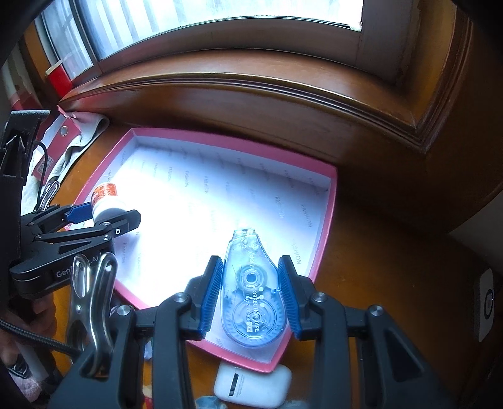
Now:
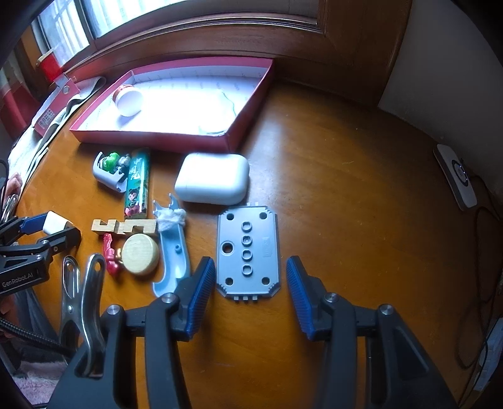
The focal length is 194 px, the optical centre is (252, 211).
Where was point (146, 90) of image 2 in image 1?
[154, 170]
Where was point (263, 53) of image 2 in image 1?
[322, 153]
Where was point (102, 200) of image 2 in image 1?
hidden
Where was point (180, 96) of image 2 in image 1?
[201, 209]
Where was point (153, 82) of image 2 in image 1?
[164, 156]
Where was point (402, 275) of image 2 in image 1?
out of view
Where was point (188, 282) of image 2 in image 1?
on the gripper
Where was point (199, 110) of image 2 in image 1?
hidden
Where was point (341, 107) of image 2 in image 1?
[402, 245]
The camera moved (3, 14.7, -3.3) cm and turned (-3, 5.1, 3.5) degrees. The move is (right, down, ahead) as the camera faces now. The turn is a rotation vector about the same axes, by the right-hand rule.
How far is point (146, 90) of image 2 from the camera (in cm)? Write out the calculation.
In image 1: (154, 170)
Lens distortion: too large to triangulate
Estimated depth ≈ 24.0 cm
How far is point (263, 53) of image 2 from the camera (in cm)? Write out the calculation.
In image 1: (322, 153)
Lens distortion: too large to triangulate
Estimated depth ≈ 19.4 cm
